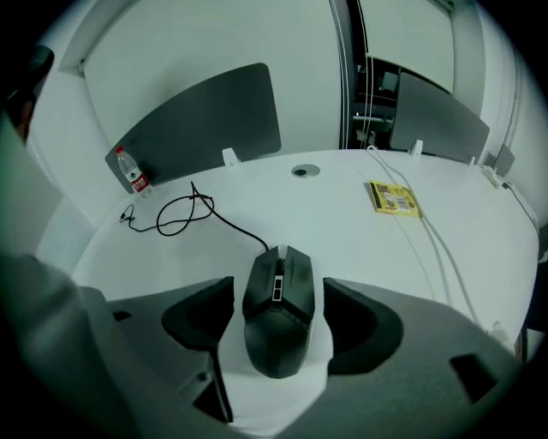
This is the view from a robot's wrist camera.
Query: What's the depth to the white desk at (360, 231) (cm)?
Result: 15.3 cm
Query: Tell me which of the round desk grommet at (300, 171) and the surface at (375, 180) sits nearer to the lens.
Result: The surface at (375, 180)
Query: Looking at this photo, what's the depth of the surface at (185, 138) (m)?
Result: 0.302 m
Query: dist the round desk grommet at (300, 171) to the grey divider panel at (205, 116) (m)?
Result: 0.286 m
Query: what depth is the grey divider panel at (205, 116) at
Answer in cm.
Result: 26.2 cm
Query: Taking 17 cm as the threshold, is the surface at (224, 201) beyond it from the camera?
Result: Yes
